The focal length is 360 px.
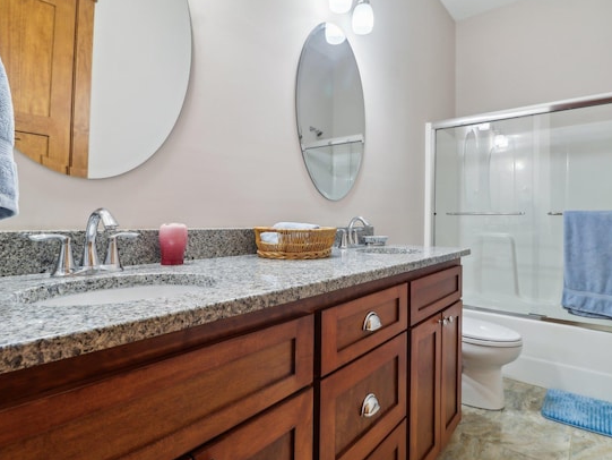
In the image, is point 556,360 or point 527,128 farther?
point 527,128

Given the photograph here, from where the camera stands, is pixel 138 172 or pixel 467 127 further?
pixel 467 127

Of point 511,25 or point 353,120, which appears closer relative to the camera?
point 353,120

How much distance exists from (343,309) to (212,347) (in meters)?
0.33

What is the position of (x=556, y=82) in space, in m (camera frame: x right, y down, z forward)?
(1.83, -1.08, 2.54)

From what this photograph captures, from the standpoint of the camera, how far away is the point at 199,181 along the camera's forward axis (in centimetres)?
113

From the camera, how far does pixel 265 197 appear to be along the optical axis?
134cm

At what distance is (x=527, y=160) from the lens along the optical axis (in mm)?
2513

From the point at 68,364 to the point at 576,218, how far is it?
8.12 ft

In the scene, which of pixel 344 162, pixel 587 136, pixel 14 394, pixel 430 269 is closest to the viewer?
pixel 14 394

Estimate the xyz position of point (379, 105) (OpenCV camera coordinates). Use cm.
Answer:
(42, -71, 202)

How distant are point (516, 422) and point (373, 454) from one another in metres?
1.19

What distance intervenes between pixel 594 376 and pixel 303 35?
231 centimetres

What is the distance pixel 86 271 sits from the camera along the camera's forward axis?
2.61ft

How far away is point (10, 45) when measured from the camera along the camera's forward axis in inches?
30.6

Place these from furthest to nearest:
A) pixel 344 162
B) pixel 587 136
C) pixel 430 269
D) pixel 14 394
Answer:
pixel 587 136 → pixel 344 162 → pixel 430 269 → pixel 14 394

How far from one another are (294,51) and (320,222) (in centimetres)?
72

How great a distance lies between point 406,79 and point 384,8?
17.1 inches

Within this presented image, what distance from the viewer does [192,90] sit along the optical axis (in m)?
1.11

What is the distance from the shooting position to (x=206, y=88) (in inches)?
45.0

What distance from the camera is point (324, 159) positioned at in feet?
5.36

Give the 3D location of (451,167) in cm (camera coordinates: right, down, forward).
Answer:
(113, -48, 270)

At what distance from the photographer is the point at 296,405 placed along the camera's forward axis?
645 millimetres
